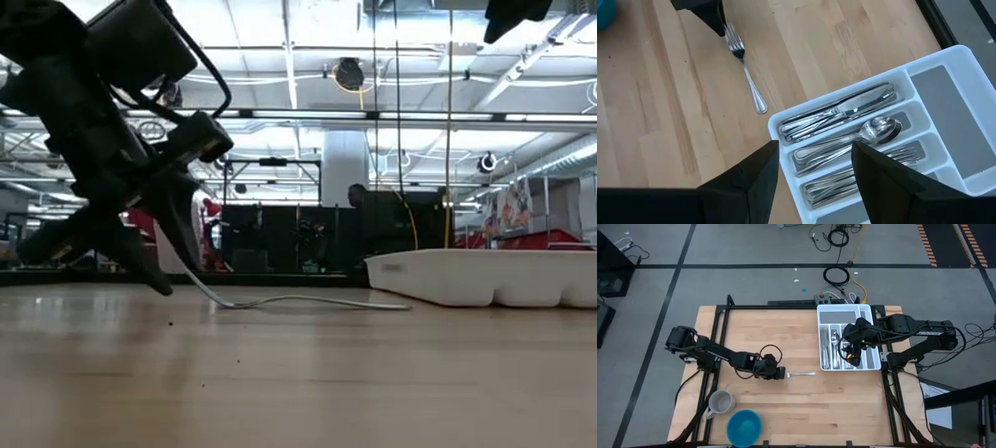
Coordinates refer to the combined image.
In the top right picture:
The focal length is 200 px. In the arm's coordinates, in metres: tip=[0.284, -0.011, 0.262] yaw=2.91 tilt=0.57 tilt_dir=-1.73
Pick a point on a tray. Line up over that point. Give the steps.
Tray: at (946, 68)
Going straight down, the gripper lands at: (809, 152)
Error right in the picture: about 0.275 m
Error up in the picture: about 0.163 m
Picture right, in the arm's axes = (cos(yaw), sin(yaw)) = (cos(2.91), sin(2.91)) = (-0.973, 0.230)
Picture up, in the arm's axes = (-sin(yaw), cos(yaw)) = (-0.230, -0.973)
Move = error right * picture right + error up * picture up = 0.275 * (-0.973, 0.230) + 0.163 * (-0.230, -0.973) = (-0.305, -0.095) m
New position = tip + move = (0.284, -0.011) + (-0.305, -0.095) = (-0.021, -0.106) m
Length of the move = sqrt((-0.305)^2 + (-0.095)^2) = 0.319 m
Lined up before the move (within 0.02 m)? 0.319 >= 0.02, so no
